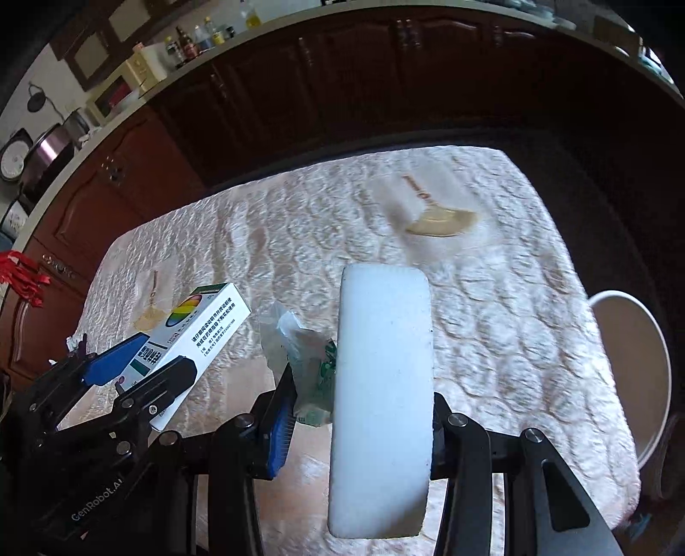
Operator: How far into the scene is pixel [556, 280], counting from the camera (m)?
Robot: 0.175
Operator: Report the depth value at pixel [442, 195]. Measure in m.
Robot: 0.250
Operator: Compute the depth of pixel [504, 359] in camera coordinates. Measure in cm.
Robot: 16.7
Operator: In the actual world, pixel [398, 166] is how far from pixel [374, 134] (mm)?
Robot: 1030
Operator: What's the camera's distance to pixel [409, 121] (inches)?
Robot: 39.9
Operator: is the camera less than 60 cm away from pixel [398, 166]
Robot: yep
